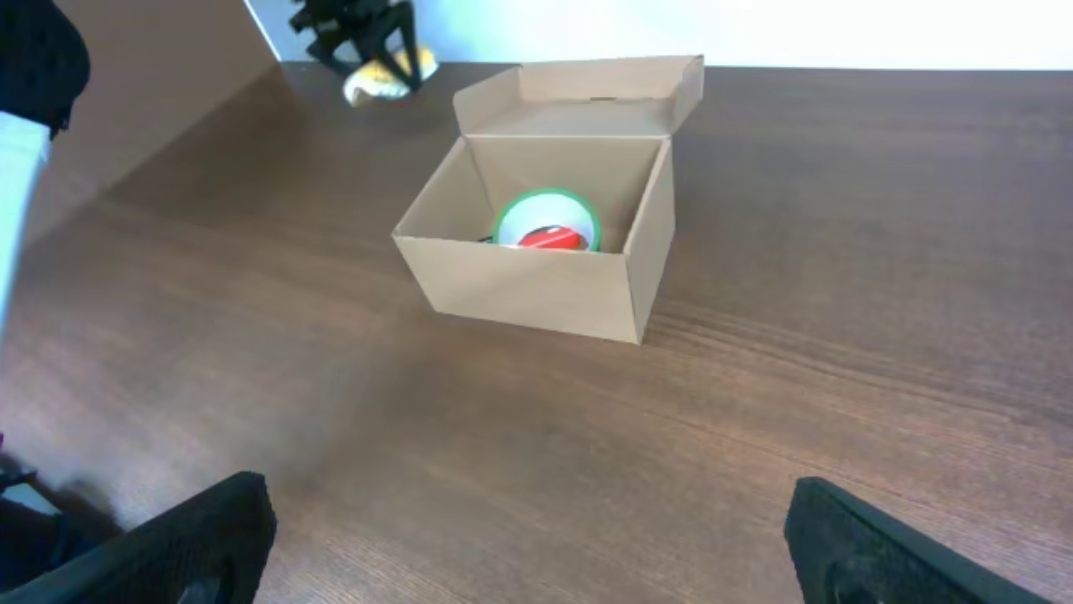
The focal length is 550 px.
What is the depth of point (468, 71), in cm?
82.5
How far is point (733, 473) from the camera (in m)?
0.347
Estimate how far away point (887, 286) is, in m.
0.411
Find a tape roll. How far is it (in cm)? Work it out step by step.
Position in the image: (545, 208)
Opposite edges: (500, 214), (598, 221)
Apparent span = sqrt((598 - 500)^2 + (221 - 214)^2) = 98 px
Actual span: about 8.5 cm
Distance = focal length * actual span / apparent span = 550 * 8.5 / 98 = 47.7 cm
